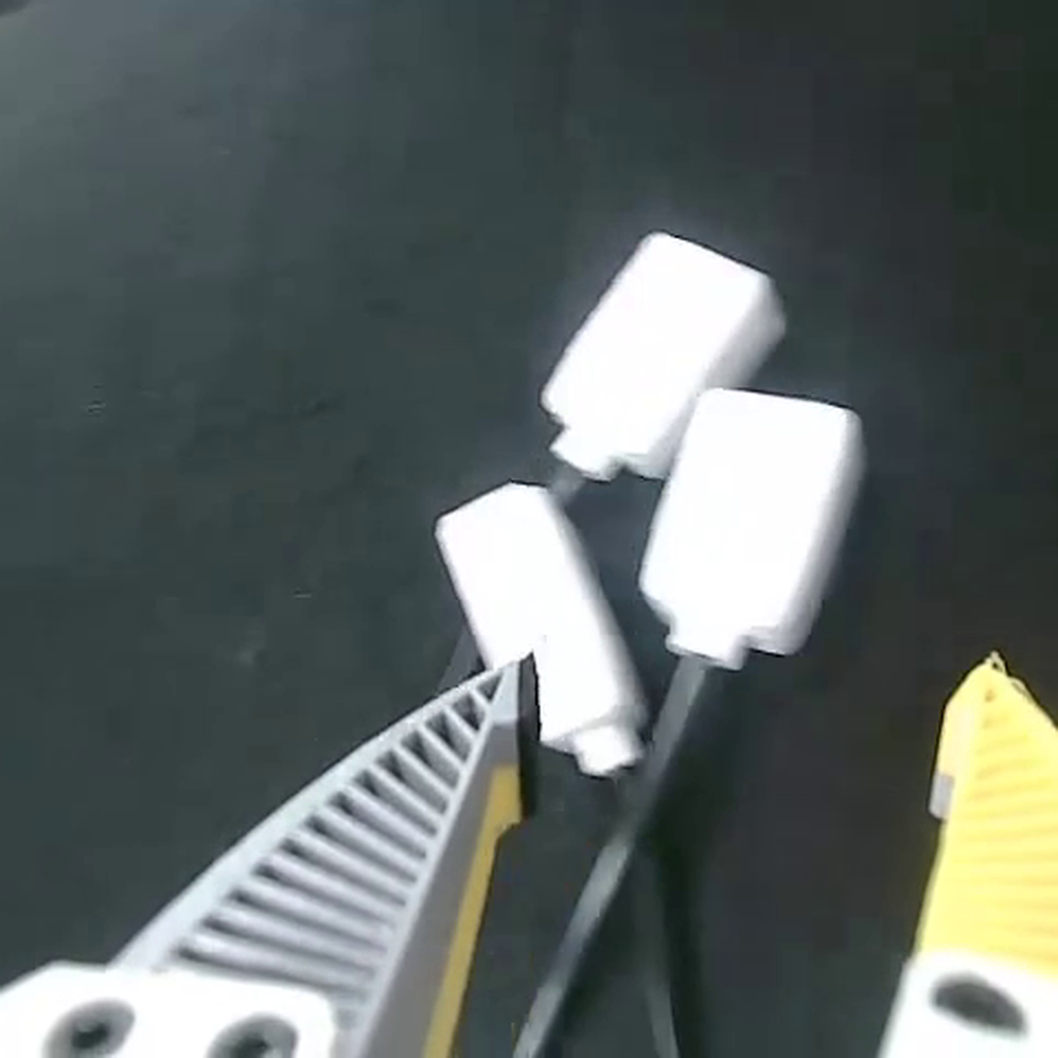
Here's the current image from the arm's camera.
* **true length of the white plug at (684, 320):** 2.3in
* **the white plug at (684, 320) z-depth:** 8.9in
